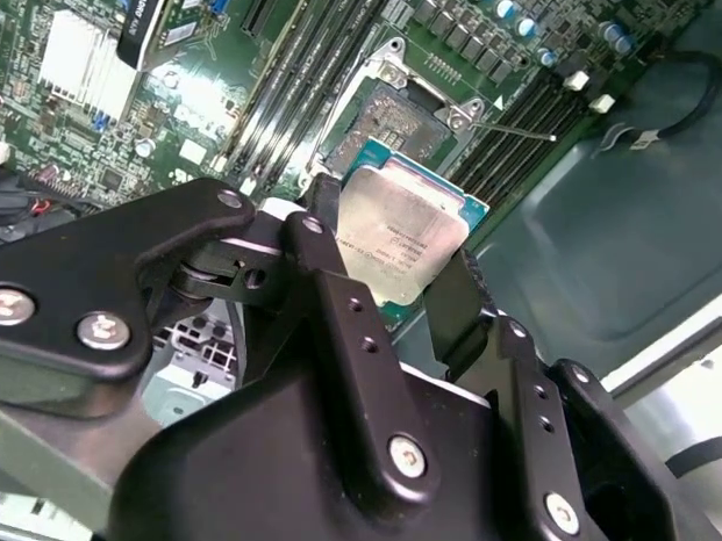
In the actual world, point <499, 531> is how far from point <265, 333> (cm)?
6.2
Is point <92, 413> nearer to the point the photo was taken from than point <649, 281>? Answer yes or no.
Yes.
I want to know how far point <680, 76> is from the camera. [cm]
22.5
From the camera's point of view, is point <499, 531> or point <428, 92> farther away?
point <428, 92>
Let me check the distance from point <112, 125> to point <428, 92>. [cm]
18.5
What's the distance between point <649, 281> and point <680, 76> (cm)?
11.4
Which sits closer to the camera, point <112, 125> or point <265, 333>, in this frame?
point <265, 333>
